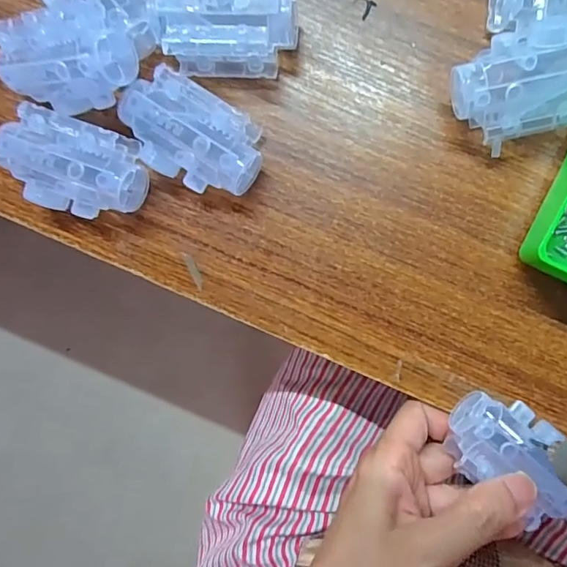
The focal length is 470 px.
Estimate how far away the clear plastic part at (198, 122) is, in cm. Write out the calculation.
Edge pixels: (122, 93), (256, 178)
Actual span ≈ 7.9 cm
Span in the image = √((256 - 122)² + (178 - 93)²) = 159 px
Distance = focal length · actual span / span in the image = 470 · 7.9 / 159 = 23.4 cm
